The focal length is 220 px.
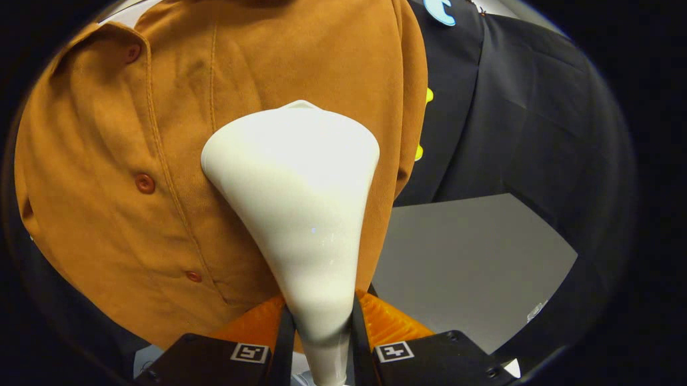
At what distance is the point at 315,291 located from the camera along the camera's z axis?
0.331 ft

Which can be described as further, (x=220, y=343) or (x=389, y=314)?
(x=389, y=314)

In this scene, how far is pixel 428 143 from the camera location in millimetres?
832

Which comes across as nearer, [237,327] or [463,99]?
[237,327]

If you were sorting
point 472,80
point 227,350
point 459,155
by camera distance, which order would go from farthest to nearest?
point 459,155 > point 472,80 > point 227,350

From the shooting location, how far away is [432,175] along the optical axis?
0.97 meters

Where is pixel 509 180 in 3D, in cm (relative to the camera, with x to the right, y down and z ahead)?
(76.8, -7.3, 78.6)

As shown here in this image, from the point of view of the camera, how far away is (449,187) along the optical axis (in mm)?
1022

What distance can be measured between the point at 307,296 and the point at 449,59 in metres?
0.96

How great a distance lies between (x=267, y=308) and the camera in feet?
0.34

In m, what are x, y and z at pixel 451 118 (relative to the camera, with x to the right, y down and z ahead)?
(0.467, -0.366, 0.807)

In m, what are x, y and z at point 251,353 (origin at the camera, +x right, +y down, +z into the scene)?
(-0.033, 0.070, 0.056)

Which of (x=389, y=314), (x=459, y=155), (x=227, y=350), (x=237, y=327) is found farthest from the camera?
(x=459, y=155)

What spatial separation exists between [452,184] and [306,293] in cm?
107.1

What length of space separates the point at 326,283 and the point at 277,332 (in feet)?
0.13

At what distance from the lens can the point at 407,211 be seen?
36.6 centimetres

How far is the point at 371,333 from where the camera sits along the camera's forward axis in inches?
3.24

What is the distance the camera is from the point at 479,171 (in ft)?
2.92

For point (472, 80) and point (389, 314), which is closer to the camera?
point (389, 314)

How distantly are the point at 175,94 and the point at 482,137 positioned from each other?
1072mm

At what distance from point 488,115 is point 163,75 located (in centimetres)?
108.3

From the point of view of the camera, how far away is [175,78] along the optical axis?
7.5 cm

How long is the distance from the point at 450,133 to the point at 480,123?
175mm
